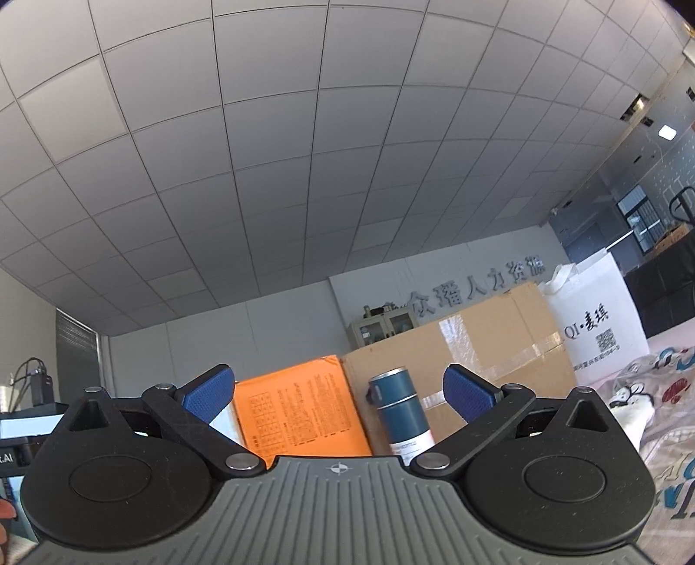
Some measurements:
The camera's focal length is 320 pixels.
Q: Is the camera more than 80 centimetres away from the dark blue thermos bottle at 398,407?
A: No
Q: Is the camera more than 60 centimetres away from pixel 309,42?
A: Yes
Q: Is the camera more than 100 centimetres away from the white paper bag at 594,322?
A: No
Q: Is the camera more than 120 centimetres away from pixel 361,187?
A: Yes
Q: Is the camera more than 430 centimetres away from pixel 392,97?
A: No
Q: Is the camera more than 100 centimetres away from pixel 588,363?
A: No
